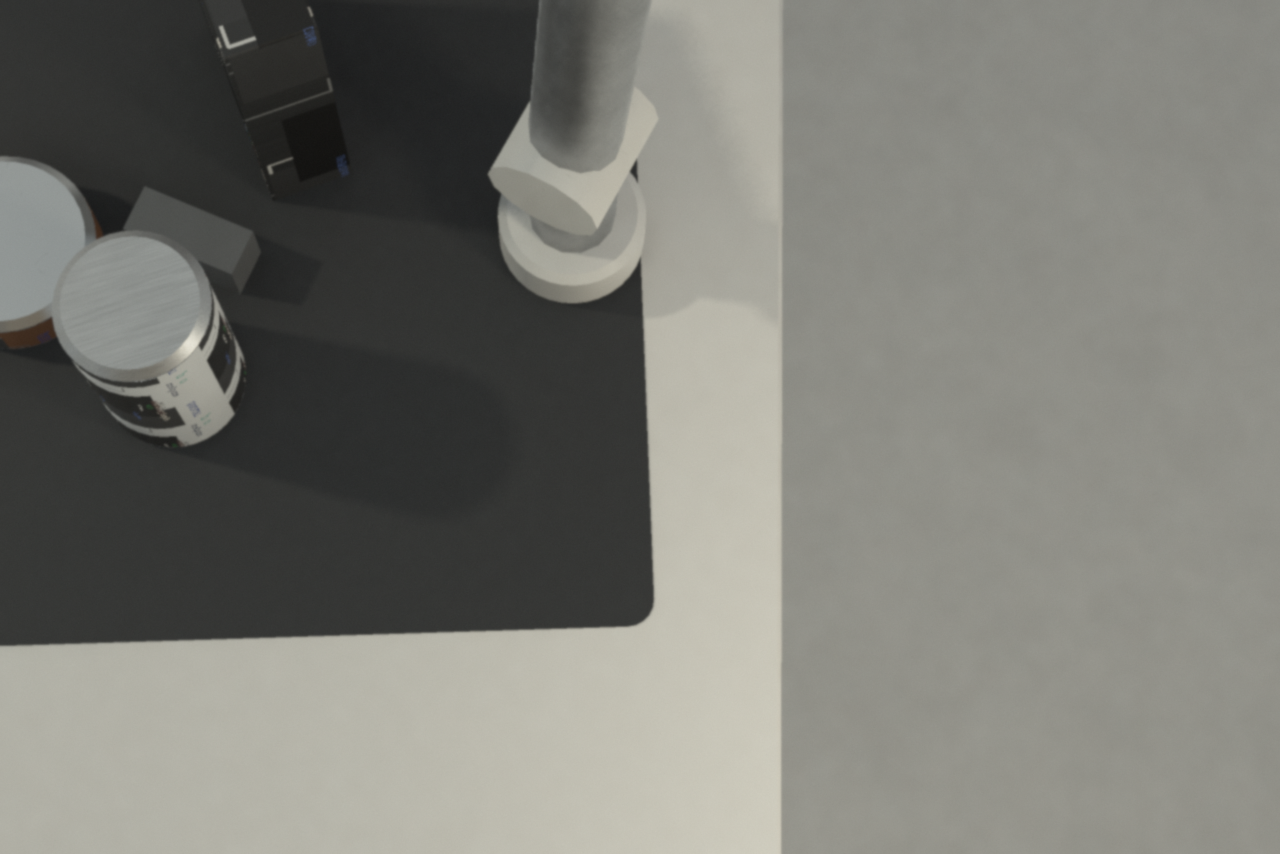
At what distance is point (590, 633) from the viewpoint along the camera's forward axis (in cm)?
106.7

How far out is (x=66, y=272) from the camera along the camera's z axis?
97.5cm

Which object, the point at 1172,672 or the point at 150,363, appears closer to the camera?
the point at 150,363

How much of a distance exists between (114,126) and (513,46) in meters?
0.196

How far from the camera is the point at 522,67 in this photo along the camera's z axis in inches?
44.64

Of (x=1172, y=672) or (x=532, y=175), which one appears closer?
(x=532, y=175)

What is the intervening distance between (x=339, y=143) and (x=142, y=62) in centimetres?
12.3

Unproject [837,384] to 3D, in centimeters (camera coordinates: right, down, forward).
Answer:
(15.3, -3.3, 181.3)

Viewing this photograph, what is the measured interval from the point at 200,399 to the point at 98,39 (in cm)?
21.6

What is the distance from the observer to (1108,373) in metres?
1.823

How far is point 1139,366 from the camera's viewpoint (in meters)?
1.825

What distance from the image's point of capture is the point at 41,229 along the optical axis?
106.8cm

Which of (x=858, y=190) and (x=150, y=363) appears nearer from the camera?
(x=150, y=363)

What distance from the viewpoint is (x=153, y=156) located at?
111.6cm

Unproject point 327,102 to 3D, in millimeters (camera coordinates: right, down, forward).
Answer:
(-138, -143, 1028)

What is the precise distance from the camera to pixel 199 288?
0.974m

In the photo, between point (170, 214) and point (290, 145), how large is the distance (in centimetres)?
6.9
